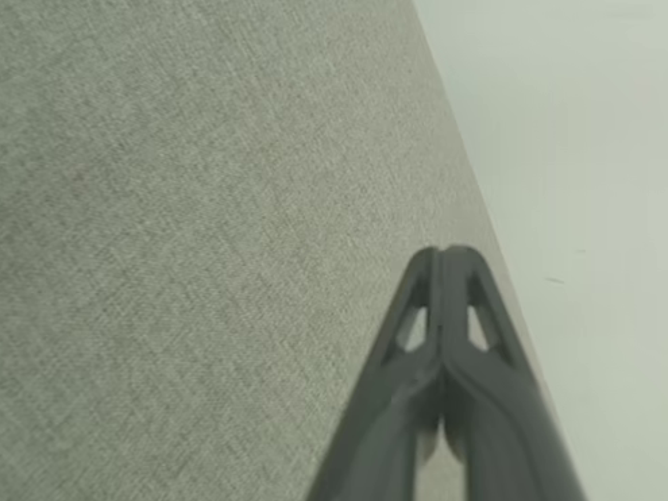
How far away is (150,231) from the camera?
0.17m

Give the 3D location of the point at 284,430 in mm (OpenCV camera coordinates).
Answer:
(-14, 53, 203)

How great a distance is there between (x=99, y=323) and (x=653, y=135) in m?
0.55

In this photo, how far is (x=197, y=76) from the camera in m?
0.19

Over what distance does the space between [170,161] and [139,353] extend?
0.161ft

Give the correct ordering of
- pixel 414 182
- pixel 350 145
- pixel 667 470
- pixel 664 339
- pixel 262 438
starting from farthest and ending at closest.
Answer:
pixel 667 470
pixel 664 339
pixel 414 182
pixel 350 145
pixel 262 438

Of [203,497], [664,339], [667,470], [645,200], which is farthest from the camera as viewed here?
[667,470]

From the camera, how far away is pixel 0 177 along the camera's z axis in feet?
0.46

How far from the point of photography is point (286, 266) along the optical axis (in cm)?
21.3

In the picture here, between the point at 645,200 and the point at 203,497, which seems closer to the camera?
the point at 203,497

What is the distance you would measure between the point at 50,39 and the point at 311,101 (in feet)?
0.33

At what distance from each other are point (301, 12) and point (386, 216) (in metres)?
0.09

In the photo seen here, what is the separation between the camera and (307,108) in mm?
233

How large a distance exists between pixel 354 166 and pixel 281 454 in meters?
0.11

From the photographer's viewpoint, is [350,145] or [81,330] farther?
[350,145]

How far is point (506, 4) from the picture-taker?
54.6cm

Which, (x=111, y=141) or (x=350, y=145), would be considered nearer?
(x=111, y=141)

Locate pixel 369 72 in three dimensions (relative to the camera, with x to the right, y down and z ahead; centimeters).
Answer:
(1.5, -7.6, 27.7)

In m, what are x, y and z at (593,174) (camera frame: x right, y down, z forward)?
(0.250, -0.073, 0.609)

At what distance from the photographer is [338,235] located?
241 mm

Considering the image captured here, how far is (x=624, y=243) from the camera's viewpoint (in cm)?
64.2

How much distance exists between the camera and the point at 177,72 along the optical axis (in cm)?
18.2

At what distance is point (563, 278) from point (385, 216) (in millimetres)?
477
